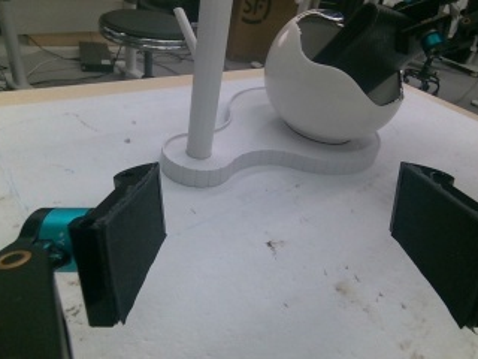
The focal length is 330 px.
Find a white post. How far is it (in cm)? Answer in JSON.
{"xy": [203, 57], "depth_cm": 21.4}
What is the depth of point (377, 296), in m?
0.197
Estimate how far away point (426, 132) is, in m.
0.432
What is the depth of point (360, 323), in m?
0.180
